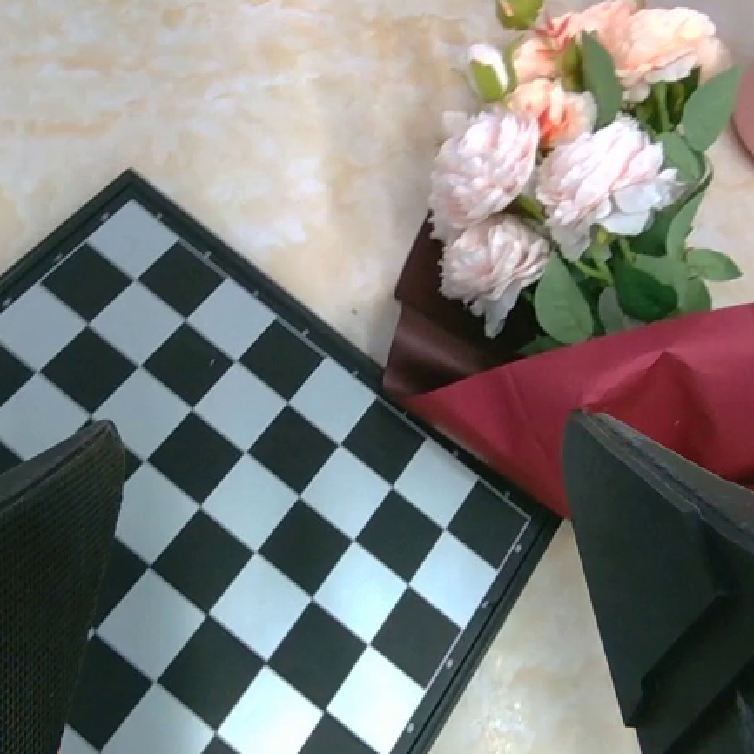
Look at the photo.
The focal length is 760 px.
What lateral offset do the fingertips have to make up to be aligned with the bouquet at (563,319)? Approximately 11.5 cm to the right.
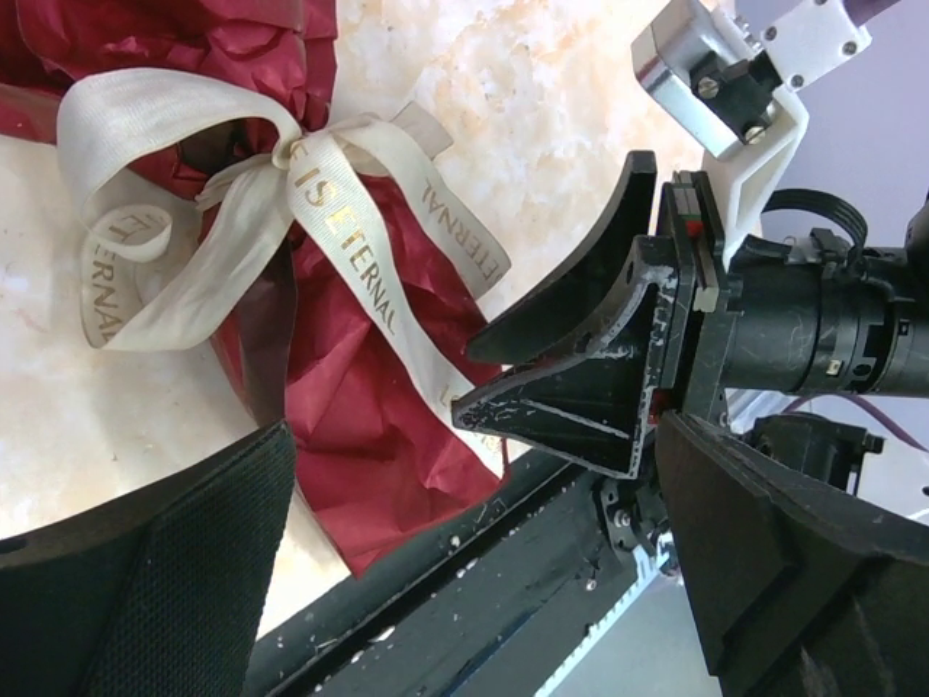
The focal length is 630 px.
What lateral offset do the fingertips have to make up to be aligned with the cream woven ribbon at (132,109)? Approximately 8.9 cm to the left.
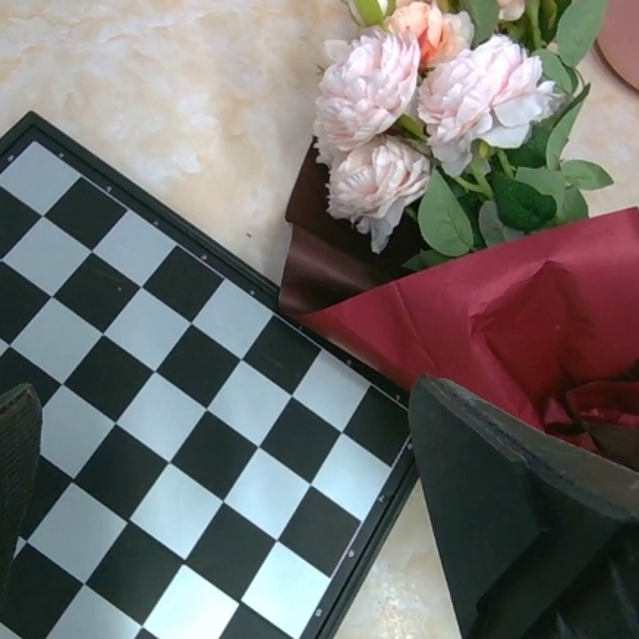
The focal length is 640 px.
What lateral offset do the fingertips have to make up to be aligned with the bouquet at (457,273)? Approximately 11.2 cm to the right.
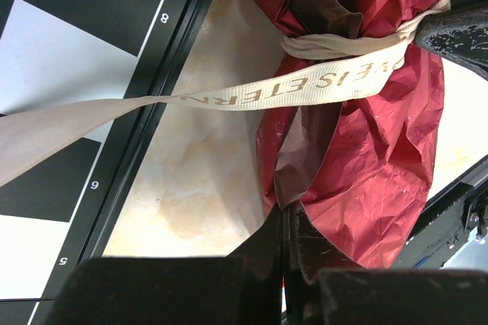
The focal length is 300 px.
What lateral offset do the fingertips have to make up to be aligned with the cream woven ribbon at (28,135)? Approximately 8.8 cm to the left.
